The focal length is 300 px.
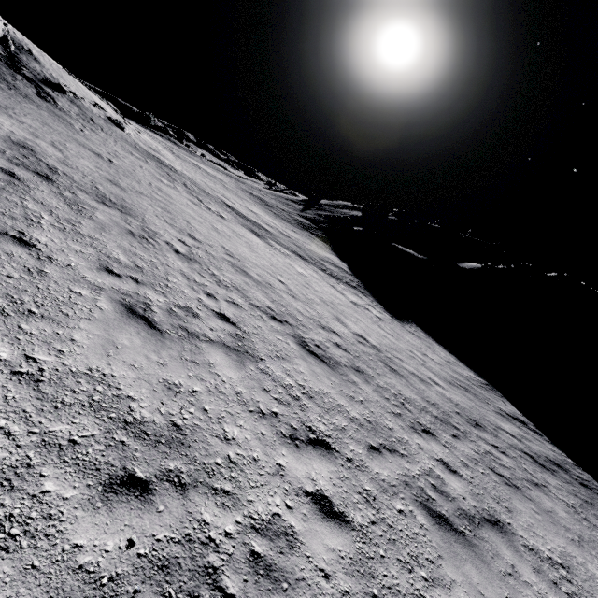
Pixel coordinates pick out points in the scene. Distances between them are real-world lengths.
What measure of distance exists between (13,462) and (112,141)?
20.9 meters

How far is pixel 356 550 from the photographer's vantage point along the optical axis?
136 inches

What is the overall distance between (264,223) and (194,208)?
12337 mm

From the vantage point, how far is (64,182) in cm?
816

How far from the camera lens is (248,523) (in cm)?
302

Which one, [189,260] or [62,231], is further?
[189,260]

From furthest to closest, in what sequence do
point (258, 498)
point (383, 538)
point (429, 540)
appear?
point (429, 540)
point (383, 538)
point (258, 498)

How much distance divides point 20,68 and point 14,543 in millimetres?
26634

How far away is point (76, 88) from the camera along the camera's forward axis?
22719 millimetres

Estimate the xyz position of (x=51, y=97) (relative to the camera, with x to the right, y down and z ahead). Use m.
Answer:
(-14.76, -12.03, 17.86)

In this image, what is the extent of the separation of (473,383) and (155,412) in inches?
658

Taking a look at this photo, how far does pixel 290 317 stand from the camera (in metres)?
9.16

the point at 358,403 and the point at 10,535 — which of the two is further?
the point at 358,403

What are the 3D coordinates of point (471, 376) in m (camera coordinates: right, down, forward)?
(9.75, 4.36, 16.91)

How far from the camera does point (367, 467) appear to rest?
16.2ft

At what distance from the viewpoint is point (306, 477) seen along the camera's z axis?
399cm

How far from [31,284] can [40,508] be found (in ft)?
10.4

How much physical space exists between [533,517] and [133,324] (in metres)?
9.26

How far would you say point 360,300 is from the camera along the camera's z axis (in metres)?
19.6

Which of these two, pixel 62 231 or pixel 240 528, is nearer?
pixel 240 528

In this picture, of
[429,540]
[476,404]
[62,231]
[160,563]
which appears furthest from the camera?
[476,404]

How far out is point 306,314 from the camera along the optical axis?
409 inches

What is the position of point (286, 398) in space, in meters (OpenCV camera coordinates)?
(-0.22, 1.77, 5.31)
